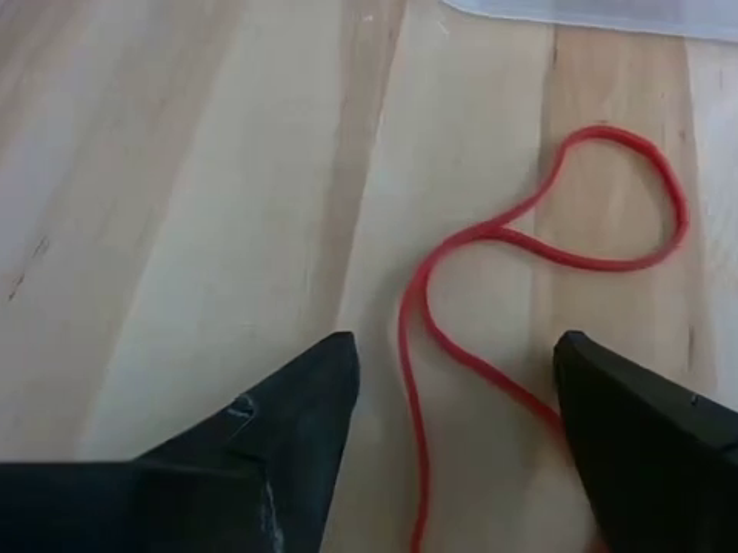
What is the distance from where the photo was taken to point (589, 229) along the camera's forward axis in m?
0.119

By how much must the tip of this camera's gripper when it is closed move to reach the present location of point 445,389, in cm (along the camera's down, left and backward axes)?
(0.6, 0.5, 0.2)

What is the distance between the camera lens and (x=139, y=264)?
0.119m

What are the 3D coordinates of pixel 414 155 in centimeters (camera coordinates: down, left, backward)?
(-3.1, -1.2, -12.8)

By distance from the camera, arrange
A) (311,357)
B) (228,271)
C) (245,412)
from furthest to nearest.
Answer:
1. (228,271)
2. (311,357)
3. (245,412)

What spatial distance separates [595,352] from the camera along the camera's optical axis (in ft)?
0.297

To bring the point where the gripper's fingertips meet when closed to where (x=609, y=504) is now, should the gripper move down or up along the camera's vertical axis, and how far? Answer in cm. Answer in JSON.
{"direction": "down", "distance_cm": 2.1}

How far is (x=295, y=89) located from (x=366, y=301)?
64mm

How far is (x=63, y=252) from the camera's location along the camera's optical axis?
0.121 meters

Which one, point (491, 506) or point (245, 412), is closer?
point (245, 412)

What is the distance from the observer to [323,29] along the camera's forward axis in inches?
5.73

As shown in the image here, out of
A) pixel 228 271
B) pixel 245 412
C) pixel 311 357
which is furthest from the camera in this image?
pixel 228 271

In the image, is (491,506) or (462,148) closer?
(491,506)

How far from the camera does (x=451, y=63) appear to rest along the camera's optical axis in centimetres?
14.0

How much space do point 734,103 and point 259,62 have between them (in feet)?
0.444

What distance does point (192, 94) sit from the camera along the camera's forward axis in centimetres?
13.7

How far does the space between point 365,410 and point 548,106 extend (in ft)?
0.310

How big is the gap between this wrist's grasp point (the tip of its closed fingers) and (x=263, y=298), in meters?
0.047

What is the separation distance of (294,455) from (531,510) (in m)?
0.055

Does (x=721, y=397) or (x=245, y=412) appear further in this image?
(x=721, y=397)

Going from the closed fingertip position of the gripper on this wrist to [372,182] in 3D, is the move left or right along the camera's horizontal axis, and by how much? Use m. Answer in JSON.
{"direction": "left", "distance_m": 0.020}

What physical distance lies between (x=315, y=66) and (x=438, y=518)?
118 mm

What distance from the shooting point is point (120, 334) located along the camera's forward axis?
0.113m

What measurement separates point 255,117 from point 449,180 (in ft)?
0.176

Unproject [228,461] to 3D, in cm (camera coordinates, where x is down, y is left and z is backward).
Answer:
(2.1, 1.6, -5.9)

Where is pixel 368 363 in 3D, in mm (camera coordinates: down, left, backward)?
(19, 0, -109)

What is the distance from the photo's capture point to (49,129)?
5.27 inches
